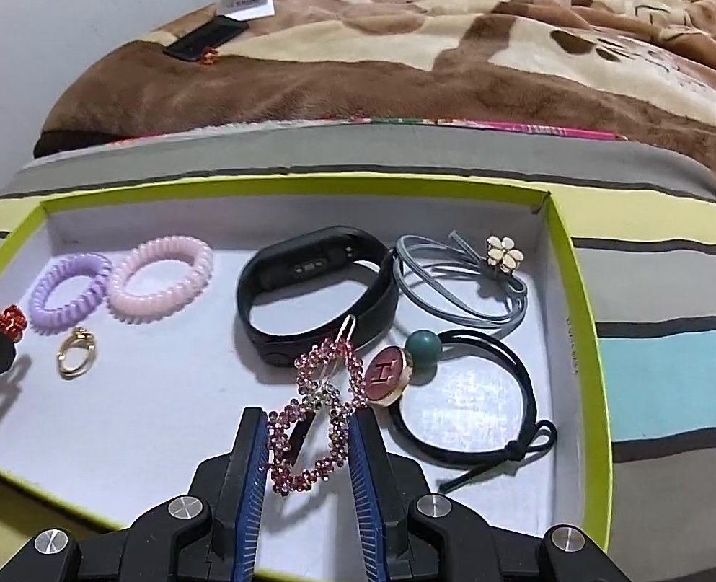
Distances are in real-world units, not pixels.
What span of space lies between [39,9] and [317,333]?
154.1 centimetres

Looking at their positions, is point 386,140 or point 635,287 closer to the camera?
point 635,287

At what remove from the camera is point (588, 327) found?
0.125m

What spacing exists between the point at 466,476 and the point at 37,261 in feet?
0.842

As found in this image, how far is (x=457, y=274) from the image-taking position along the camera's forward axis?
185mm

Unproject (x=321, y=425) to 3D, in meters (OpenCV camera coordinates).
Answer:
(-0.011, 0.044, 0.140)

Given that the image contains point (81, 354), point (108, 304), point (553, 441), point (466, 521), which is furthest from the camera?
point (108, 304)

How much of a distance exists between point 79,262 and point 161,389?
10.8 cm

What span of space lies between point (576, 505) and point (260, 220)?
0.174 m

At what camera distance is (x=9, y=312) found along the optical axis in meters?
0.159

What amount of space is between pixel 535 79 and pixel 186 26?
2.144 ft

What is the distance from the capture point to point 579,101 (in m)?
0.440

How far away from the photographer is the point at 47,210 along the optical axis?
0.220 metres

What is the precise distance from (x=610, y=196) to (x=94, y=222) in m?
0.292

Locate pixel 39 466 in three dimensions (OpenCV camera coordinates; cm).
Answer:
(-12.5, 7.0, 13.3)

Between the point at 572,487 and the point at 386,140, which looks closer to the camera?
the point at 572,487

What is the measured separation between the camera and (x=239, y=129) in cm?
29.9

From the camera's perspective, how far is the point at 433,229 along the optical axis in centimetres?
19.0

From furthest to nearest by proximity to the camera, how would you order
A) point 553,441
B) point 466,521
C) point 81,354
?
point 81,354
point 553,441
point 466,521

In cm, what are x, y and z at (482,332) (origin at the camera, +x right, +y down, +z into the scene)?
(4.6, 1.5, 15.8)

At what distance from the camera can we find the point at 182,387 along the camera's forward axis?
157mm

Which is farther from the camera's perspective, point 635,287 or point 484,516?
point 635,287

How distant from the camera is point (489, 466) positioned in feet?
0.417
